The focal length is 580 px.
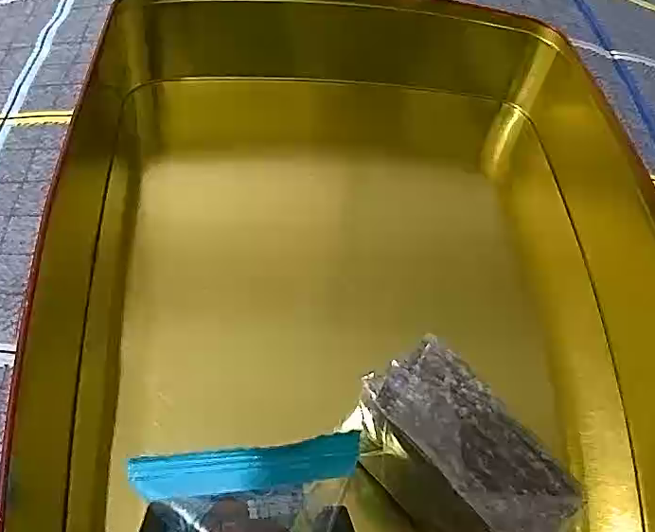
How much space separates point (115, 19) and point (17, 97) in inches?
2.97

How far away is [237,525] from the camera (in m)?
0.100

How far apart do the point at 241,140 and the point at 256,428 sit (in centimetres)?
11.3

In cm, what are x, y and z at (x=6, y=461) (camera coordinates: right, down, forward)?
(-6.2, 3.6, 9.6)

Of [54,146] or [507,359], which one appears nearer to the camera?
[507,359]

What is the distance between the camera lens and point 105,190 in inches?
7.22

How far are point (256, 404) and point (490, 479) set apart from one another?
7.2 centimetres

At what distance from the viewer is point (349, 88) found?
9.53 inches

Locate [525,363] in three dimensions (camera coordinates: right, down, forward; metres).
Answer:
(0.066, 0.030, 0.183)

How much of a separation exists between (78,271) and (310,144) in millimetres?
106

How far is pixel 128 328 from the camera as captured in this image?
0.557 ft

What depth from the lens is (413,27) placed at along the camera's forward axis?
219 mm

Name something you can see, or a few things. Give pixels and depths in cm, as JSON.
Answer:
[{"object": "gold-lined tin box", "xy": [534, 54], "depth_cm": 22.4}]

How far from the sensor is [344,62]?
234 millimetres

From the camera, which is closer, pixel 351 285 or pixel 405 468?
pixel 405 468

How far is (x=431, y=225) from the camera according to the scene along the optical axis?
209 mm

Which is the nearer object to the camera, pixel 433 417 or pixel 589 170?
pixel 433 417

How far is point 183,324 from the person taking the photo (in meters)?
0.174
